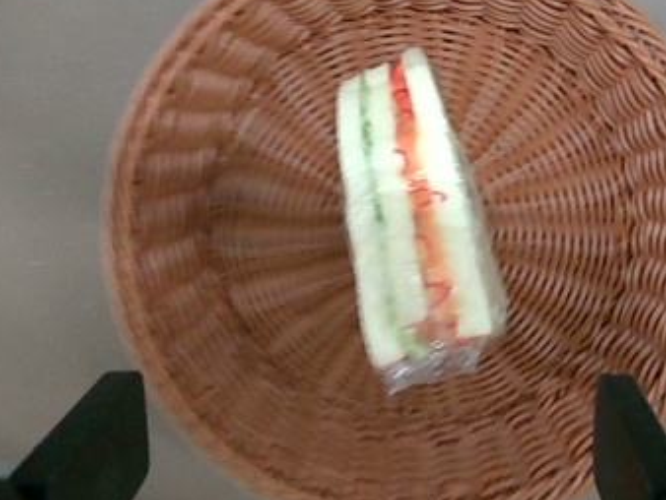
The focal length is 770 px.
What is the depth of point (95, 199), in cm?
41.0
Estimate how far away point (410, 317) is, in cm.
28.2
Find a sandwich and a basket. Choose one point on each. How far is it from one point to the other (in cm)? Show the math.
Sandwich: pixel (416, 229), depth: about 30.2 cm
Basket: pixel (233, 250), depth: about 39.7 cm
Offset across the image: about 10.0 cm
Depth offset = 39.7 - 30.2 = 9.5 cm
Straight-line distance = sqrt(offset across the image^2 + depth offset^2) = sqrt(10.0^2 + 9.5^2) = 13.8 cm
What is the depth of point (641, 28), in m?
0.340
